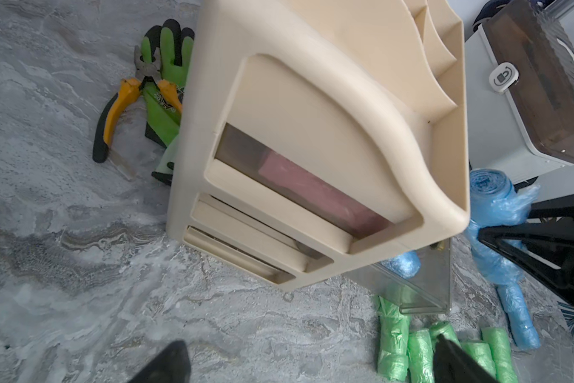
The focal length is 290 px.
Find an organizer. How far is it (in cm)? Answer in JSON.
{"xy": [321, 176], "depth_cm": 16.1}
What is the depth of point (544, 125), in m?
0.539
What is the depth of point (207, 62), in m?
0.109
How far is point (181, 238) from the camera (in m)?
0.296
